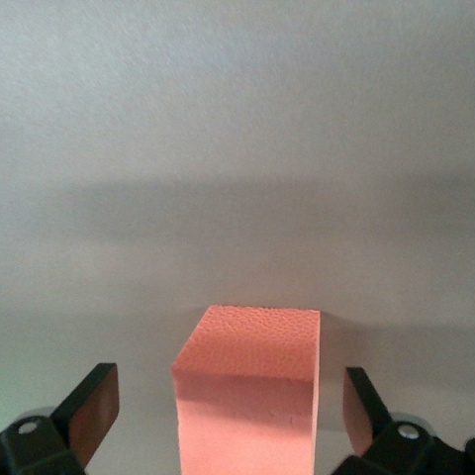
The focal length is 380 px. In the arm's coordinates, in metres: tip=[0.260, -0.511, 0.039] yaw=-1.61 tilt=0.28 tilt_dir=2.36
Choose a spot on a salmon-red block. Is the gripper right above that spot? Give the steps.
Salmon-red block: at (247, 391)
Where the gripper would land: (231, 386)
Offset right in the image ≈ 0.009 m
Offset up in the image ≈ 0.005 m
Image right, in the arm's axes = (cos(yaw), sin(yaw)) = (cos(-1.61), sin(-1.61)) = (-0.039, -0.999)
Image up, in the arm's axes = (-sin(yaw), cos(yaw)) = (0.999, -0.039)
Move = offset right × image right + offset up × image up = 0.009 × (-0.039, -0.999) + 0.005 × (0.999, -0.039) = (0.005, -0.009) m
Target = tip + move = (0.260, -0.511) + (0.005, -0.009) = (0.265, -0.520) m
Length of the move = √(0.005² + (-0.009)²) = 0.010 m
Lined up (within 0.02 m)? 0.010 < 0.02, so yes
